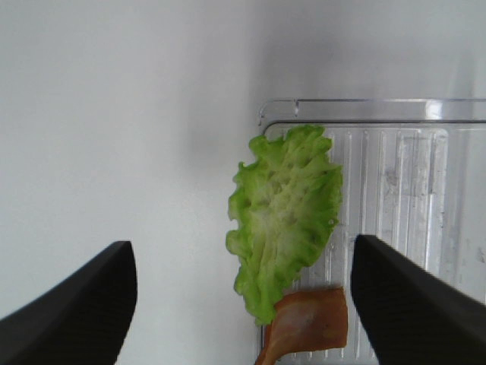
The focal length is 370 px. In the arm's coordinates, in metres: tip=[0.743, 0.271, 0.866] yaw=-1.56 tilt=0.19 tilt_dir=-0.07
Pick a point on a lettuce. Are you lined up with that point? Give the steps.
Lettuce: pixel (284, 203)
Spot straight below the gripper: (237, 215)
Offset right in the image ≈ 0.029 m
Offset up in the image ≈ -0.006 m (measured in the arm's xy plane; from this camera angle, the point appears above the landing spot)
Image right, in the arm's axes = (cos(yaw), sin(yaw)) = (cos(-1.56), sin(-1.56)) = (0.011, -1.000)
Image up, in the arm's axes = (-sin(yaw), cos(yaw)) = (1.000, 0.011)
Move = offset right × image right + offset up × image up = 0.029 × (0.011, -1.000) + (-0.006) × (1.000, 0.011) = (-0.006, -0.029) m
Goal = tip + move = (0.743, 0.271) + (-0.006, -0.029) = (0.737, 0.242) m
Length of the move = √((-0.006)² + (-0.029)²) = 0.030 m
Lined up (within 0.02 m)? 0.030 ≥ 0.02, so no
